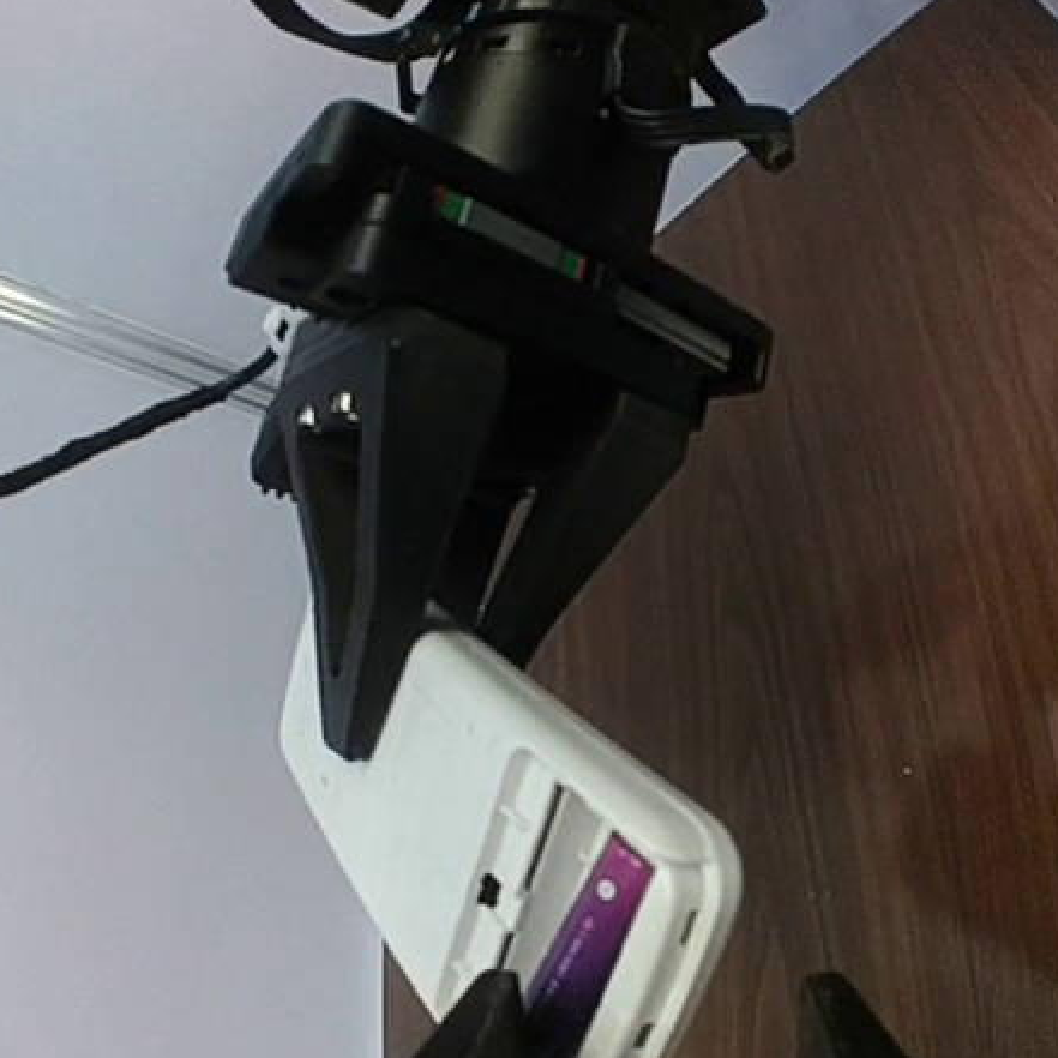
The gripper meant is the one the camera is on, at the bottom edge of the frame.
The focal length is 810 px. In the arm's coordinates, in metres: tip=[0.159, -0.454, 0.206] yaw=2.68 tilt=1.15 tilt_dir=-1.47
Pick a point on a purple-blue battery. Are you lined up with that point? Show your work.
Purple-blue battery: pixel (564, 996)
Where the gripper would land, going straight down: (659, 1009)
Gap right in the picture ≈ -0.006 m
Gap up in the picture ≈ 0.001 m
Picture right, in the arm's axes = (cos(yaw), sin(yaw)) = (cos(2.68), sin(2.68)) = (-0.895, 0.445)
Picture up, in the arm's axes = (-sin(yaw), cos(yaw)) = (-0.445, -0.895)
Move = gap right * picture right + gap up * picture up = -0.006 * (-0.895, 0.445) + 0.001 * (-0.445, -0.895) = (0.005, -0.004) m
Goal = tip + move = (0.159, -0.454) + (0.005, -0.004) = (0.164, -0.458) m
Length of the move = sqrt(0.005^2 + (-0.004)^2) = 0.006 m
Lined up (within 0.02 m)? 0.006 < 0.02, so yes
